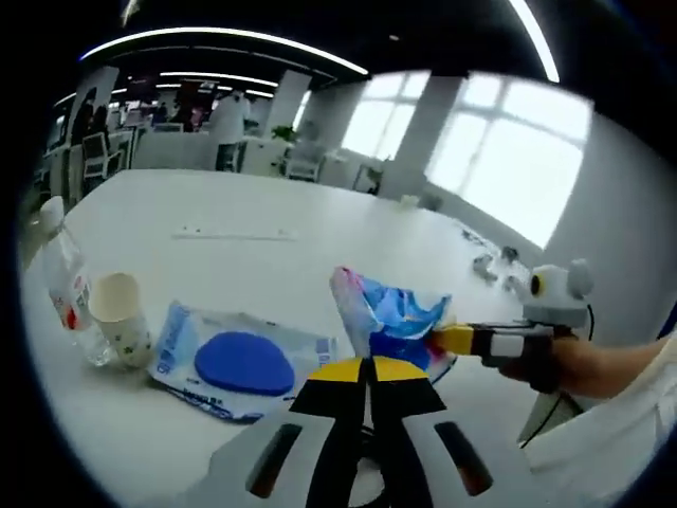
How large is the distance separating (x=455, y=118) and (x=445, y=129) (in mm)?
212

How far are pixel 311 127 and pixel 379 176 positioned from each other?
11.667 ft

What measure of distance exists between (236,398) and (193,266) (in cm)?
24.1

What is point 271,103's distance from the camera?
159.61 inches

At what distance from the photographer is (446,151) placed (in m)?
2.376

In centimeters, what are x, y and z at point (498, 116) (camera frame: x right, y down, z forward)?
(155.4, -160.9, 176.5)

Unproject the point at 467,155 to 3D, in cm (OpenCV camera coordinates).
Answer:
(123.8, -122.2, 217.4)

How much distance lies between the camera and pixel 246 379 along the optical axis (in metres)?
0.184

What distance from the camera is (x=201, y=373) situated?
6.47 inches

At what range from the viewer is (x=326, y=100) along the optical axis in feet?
15.009

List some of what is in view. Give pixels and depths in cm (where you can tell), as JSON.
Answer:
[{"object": "white table", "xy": [264, 221], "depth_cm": 52.7}, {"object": "clear water bottle", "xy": [65, 277]}, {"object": "dotted paper cup", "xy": [121, 319]}, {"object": "blue plastic packet", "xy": [394, 313]}]

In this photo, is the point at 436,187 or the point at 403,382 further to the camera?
the point at 436,187

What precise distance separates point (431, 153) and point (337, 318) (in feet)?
9.117

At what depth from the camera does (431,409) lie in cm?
6.2

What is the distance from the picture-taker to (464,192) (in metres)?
2.252

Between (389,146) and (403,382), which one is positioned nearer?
(403,382)

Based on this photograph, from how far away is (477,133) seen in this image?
2.018 m

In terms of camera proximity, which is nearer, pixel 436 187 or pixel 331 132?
pixel 436 187
